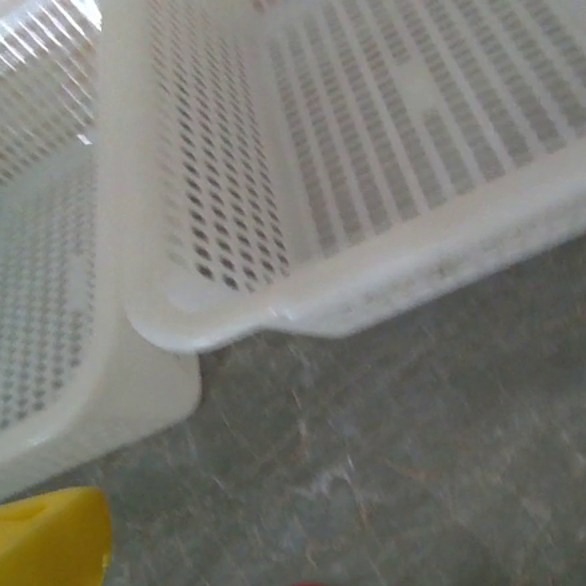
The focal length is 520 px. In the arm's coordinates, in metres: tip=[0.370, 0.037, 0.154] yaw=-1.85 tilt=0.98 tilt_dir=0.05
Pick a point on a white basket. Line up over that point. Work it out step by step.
White basket: pixel (322, 163)
Spot straight below the gripper: (503, 541)
Offset right in the image ≈ -0.080 m
Offset up in the image ≈ 0.213 m
Image right, in the arm's axes = (cos(yaw), sin(yaw)) = (cos(-1.85), sin(-1.85)) = (-0.276, -0.961)
Image up, in the arm's axes = (-sin(yaw), cos(yaw)) = (0.961, -0.276)
Move = offset right · image right + offset up · image up = -0.080 · (-0.276, -0.961) + 0.213 · (0.961, -0.276) = (0.227, 0.018) m
Target = tip + move = (0.370, 0.037) + (0.227, 0.018) = (0.597, 0.055) m
Length of the move = √(0.227² + 0.018²) = 0.228 m
Lined up before moving (within 0.02 m)? 0.228 ≥ 0.02, so no
